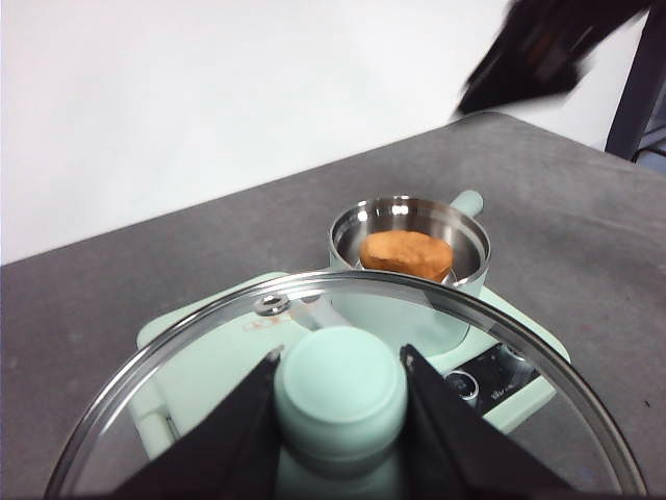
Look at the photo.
Question: Give me the range from the camera to point column 119, row 301. Roughly is fine.
Answer: About 23 inches

Question: Quick check: how far is point column 119, row 301 from point column 547, row 21? Roughly is fine.
Answer: About 21 inches

Question: How far from the camera would you say point column 441, row 195 is? Roughly is fine.
Answer: About 32 inches

Question: Give me the depth of point column 547, row 21. Roughly is fine.
Answer: About 13 inches

